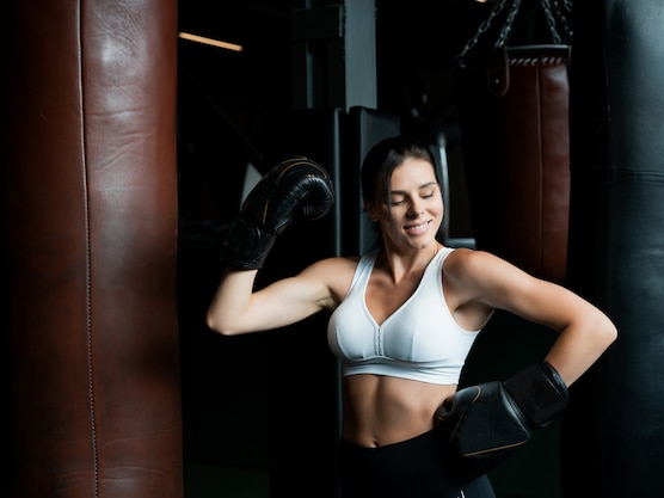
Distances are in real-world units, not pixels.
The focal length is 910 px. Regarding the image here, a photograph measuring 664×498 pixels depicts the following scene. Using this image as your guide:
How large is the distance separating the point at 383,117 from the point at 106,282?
39.3 inches

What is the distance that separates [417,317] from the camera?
188cm

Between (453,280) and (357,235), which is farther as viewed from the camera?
(357,235)

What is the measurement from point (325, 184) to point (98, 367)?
64 cm

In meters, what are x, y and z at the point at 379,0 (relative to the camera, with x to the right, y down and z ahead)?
(0.41, -2.17, 7.93)

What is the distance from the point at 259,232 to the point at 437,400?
52 centimetres

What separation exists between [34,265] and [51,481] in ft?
1.55

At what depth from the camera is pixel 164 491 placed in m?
2.10

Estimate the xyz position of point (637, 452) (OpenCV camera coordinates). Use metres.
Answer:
(0.75, 0.50, 2.22)

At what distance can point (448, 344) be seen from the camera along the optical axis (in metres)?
1.89

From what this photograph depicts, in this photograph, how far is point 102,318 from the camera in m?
1.99

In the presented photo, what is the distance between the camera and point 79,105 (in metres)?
1.94

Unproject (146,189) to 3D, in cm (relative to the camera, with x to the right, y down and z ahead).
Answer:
(-42, -13, 203)

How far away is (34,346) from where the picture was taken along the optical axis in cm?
198

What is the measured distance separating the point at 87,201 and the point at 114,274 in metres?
0.17

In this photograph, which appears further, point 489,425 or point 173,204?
point 173,204

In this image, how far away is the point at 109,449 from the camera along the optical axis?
1999mm

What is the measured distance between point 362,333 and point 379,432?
0.70 feet

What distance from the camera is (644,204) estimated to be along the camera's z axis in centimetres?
219

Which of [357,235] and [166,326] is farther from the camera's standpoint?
[357,235]

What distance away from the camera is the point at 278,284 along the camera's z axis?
2.13 meters
